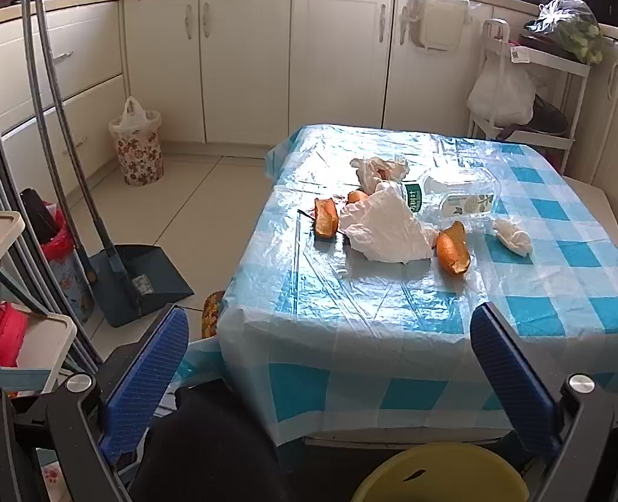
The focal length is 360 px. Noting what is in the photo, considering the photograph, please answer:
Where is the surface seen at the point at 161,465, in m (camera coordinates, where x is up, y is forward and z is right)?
(-0.142, 0.192, -0.096)

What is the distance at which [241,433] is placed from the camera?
10.22 inches

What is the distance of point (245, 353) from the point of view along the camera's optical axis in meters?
0.297

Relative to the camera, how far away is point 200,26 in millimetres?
1150

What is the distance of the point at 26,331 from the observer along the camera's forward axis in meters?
0.363

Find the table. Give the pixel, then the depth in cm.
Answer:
[536, 296], 32.3 cm

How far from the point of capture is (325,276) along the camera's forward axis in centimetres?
34.6

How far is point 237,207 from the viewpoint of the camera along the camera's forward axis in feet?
4.021

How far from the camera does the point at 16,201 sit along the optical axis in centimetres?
42.3

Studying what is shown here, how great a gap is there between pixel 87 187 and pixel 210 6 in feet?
2.906

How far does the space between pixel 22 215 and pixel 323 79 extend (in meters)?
1.114

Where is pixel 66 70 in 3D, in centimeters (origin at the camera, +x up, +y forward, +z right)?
(59.5, 94.9, -87.0)

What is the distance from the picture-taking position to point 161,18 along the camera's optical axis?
3.719ft

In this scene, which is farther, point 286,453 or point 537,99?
point 537,99

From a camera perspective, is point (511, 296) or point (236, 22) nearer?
point (511, 296)

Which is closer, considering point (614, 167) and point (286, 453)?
point (286, 453)

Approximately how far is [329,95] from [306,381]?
1.188 meters

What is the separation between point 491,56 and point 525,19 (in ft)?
0.872
